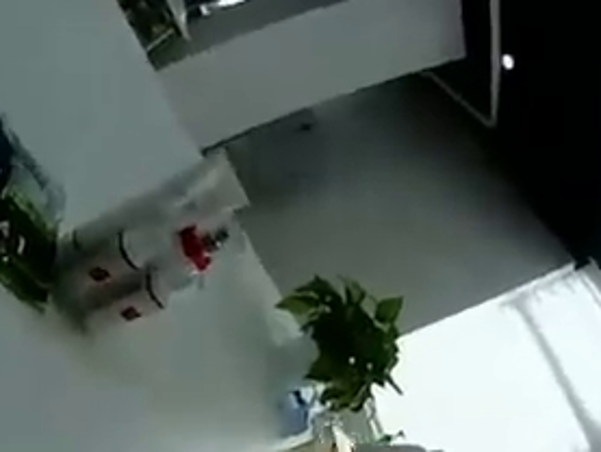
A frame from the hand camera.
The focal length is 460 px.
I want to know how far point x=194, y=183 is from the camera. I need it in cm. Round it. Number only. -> 36
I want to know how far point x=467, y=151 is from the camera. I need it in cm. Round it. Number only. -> 339
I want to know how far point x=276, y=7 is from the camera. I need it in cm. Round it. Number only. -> 275
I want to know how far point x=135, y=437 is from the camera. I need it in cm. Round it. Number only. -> 38
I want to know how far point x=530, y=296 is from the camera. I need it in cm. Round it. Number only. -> 259
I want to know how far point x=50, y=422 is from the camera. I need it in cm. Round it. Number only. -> 28
